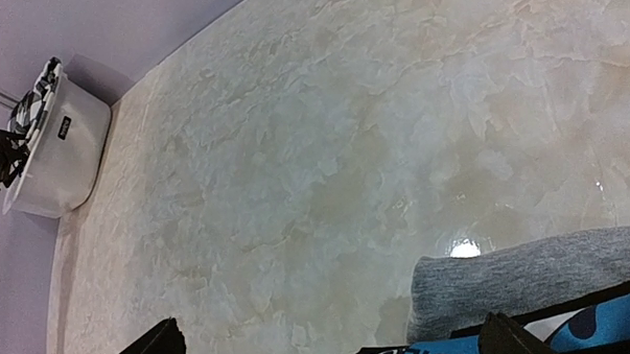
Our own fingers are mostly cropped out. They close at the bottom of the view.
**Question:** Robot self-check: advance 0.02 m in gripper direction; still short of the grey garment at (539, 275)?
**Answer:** Yes.

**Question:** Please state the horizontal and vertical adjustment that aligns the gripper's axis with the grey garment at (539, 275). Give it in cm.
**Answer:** To center the grey garment at (539, 275) on the tool axis, the gripper moves 10.0 cm right and 2.4 cm down.

